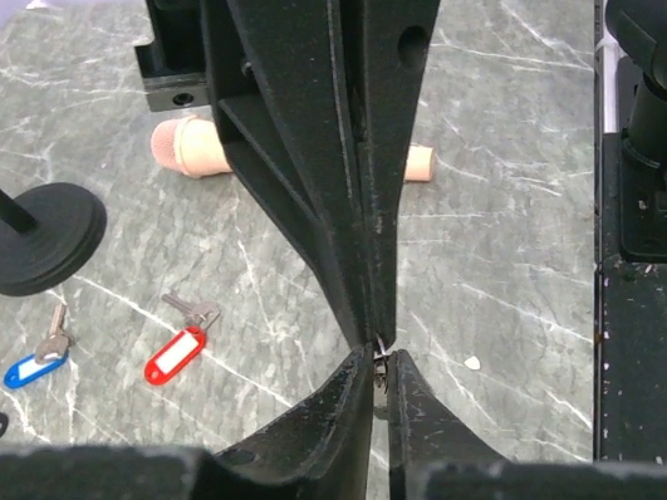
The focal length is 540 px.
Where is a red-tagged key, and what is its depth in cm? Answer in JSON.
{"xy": [172, 357], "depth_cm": 37.6}
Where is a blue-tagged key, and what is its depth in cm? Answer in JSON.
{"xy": [25, 372], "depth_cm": 39.1}
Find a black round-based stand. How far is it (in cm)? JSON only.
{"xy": [25, 263], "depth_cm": 43.0}
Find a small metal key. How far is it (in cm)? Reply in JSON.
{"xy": [54, 347], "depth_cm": 39.6}
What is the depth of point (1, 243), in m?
0.444
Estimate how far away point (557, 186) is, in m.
0.403
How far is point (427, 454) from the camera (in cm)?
7.8
